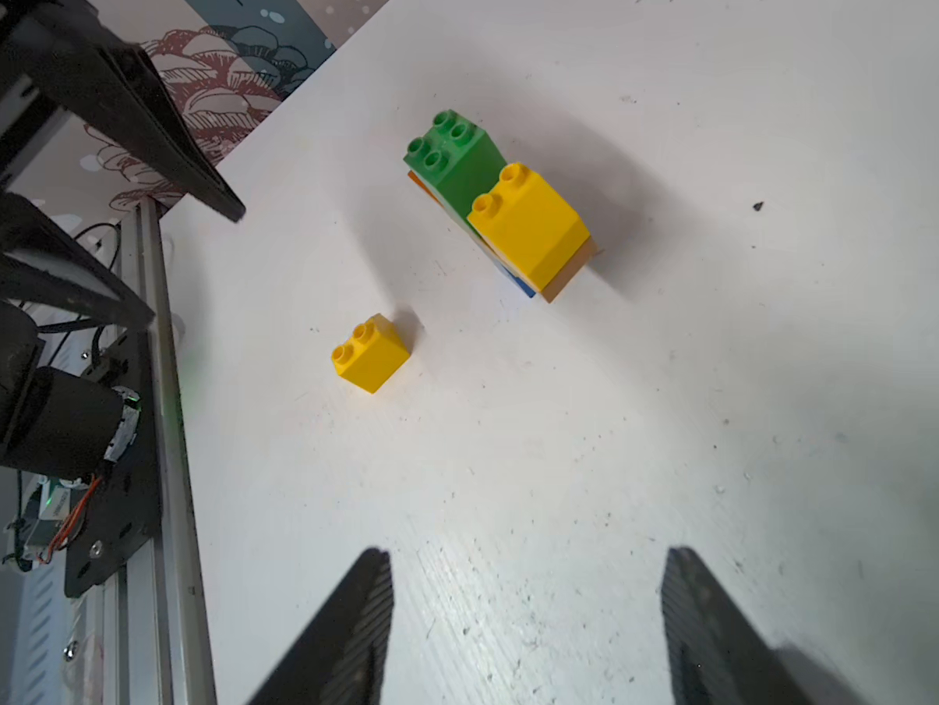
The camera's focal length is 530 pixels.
The green brick at <453, 157> and the yellow brick at <527, 222> sit about 5 centimetres from each other.
The physical width of the yellow brick at <527, 222> comes out to 4 centimetres.
The green brick at <453, 157> is at a depth of 23 centimetres.
